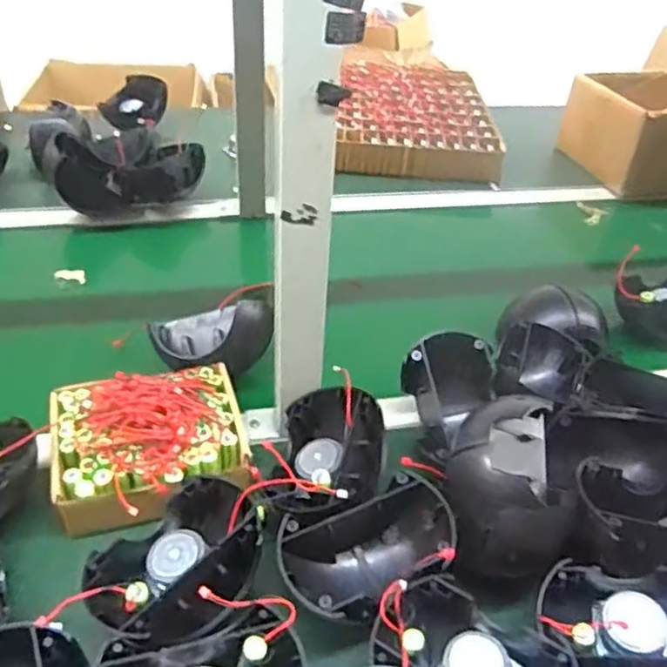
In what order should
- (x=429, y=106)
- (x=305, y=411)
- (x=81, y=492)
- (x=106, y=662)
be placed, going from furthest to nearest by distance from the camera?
(x=429, y=106) → (x=305, y=411) → (x=81, y=492) → (x=106, y=662)

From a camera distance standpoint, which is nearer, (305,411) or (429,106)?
(305,411)

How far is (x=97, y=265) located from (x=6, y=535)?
51.9cm

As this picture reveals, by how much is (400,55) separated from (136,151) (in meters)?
1.353

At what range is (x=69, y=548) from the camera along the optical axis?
1.851 feet

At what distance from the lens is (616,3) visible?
2096 mm

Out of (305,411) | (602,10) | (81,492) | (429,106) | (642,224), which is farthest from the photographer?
(602,10)

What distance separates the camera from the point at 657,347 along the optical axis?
845 mm

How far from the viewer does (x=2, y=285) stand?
1192 mm

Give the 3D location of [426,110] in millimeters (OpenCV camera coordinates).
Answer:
(174, -418, 1241)

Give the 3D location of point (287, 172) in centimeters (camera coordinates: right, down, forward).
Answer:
(-3.3, -11.7, 48.4)

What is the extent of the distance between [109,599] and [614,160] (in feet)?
3.360

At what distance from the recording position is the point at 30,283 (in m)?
1.189

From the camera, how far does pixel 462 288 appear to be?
2.935ft

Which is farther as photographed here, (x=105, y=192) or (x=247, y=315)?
(x=105, y=192)

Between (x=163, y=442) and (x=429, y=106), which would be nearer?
(x=163, y=442)

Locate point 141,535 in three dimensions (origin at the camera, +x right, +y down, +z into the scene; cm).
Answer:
(-15.1, 15.9, 52.0)

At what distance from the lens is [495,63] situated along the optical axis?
91.42 inches

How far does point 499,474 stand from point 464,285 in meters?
0.421

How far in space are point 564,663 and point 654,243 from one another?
2.755 feet

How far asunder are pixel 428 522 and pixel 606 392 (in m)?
0.258

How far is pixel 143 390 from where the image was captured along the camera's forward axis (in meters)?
0.604

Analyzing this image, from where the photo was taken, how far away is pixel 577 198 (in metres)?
1.117
